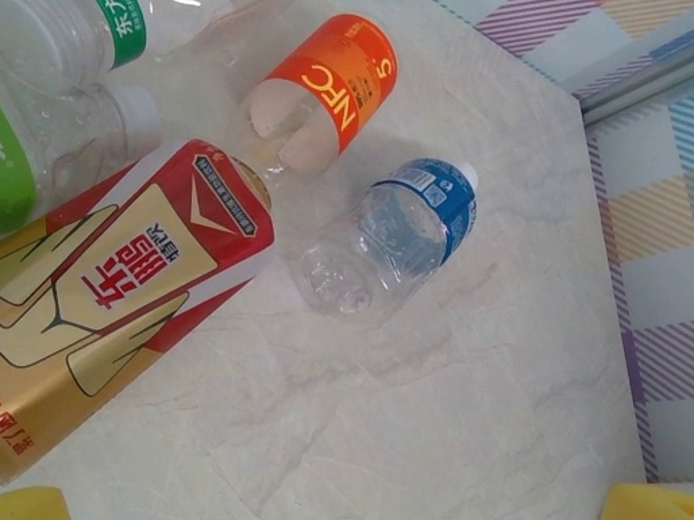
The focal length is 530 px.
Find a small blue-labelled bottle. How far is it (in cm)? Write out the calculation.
Location: (398, 238)
Opposite edges: (359, 203), (429, 277)
Span in the image = sqrt((429 - 359)^2 + (277 - 203)^2) = 102 px
True span: about 6.4 cm
Depth = focal length * true span / span in the image = 530 * 6.4 / 102 = 33.3 cm
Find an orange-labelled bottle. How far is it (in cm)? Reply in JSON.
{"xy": [331, 103], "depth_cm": 27.3}
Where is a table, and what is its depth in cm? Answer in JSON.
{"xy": [473, 447], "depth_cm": 38.5}
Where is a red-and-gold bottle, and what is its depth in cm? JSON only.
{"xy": [81, 305], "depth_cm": 16.9}
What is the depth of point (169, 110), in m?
0.279
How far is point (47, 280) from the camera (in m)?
0.165
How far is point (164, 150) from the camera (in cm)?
20.8
